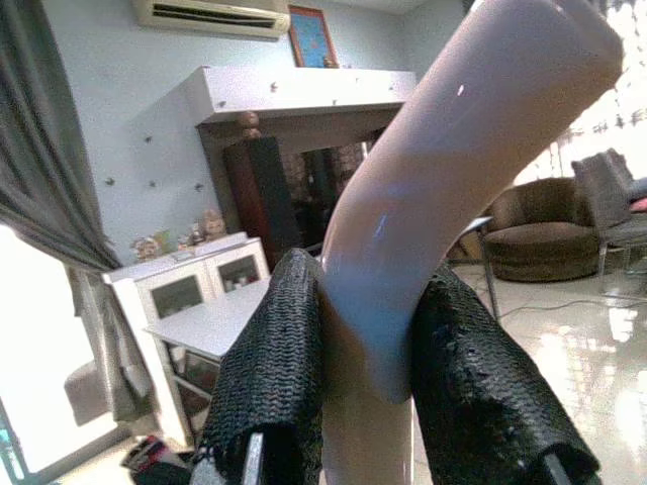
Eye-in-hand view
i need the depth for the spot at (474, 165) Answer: About 0.065 metres.
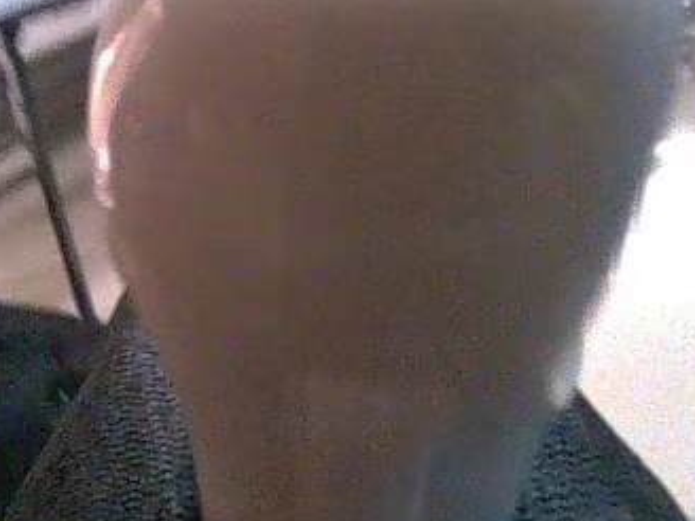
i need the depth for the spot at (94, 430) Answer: About 0.066 metres.
